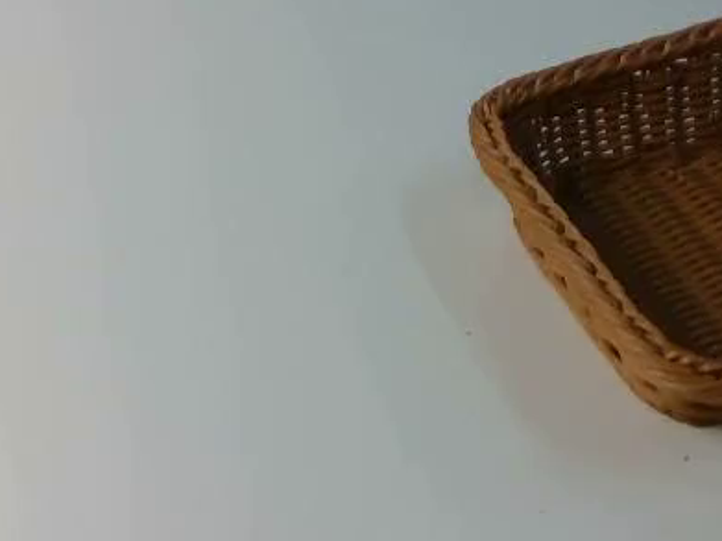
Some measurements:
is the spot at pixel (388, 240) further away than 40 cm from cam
Yep.
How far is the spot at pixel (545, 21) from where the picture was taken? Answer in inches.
Roughly 27.3 in.
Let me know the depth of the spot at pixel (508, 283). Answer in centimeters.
Roughly 54.3 cm.
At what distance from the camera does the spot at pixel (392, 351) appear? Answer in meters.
Roughly 0.516 m.
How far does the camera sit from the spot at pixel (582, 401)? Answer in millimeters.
Roughly 490 mm.
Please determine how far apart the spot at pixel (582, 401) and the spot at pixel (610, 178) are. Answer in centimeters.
Roughly 14.4 cm.
